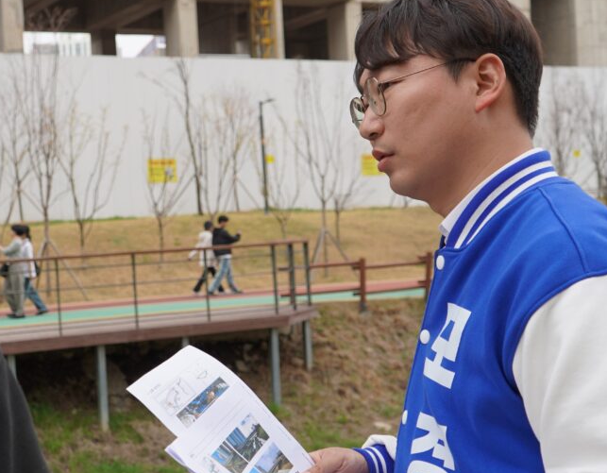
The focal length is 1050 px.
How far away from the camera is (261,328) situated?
14994 millimetres

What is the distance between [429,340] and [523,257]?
0.26 metres

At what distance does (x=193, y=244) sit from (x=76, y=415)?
1013cm

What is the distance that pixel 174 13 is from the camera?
3241 cm

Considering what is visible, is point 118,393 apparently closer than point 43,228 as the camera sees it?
Yes

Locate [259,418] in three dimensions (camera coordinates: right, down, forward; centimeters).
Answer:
(-7, 29, 170)

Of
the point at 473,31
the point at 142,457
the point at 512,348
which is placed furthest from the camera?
the point at 142,457

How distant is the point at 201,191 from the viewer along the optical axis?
91.2 feet

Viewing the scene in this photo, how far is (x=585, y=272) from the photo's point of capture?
126 cm

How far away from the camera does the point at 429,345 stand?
1547 mm

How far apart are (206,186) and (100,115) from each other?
3.22 m

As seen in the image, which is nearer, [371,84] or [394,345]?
[371,84]

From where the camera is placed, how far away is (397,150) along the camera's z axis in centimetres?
168

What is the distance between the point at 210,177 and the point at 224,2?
33.0 ft

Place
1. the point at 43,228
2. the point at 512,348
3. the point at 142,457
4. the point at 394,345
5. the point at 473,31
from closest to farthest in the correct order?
the point at 512,348, the point at 473,31, the point at 142,457, the point at 394,345, the point at 43,228

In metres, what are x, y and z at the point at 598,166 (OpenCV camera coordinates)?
(9.07, -2.16, 32.00)

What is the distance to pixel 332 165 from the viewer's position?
29.3 meters

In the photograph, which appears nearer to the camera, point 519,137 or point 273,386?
point 519,137

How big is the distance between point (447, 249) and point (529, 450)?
0.36 m

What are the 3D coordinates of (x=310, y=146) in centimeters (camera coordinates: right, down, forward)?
(19, -249, 2928)

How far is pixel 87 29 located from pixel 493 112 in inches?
1536

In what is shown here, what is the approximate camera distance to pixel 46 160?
24.8 m

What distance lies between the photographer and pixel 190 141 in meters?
27.5
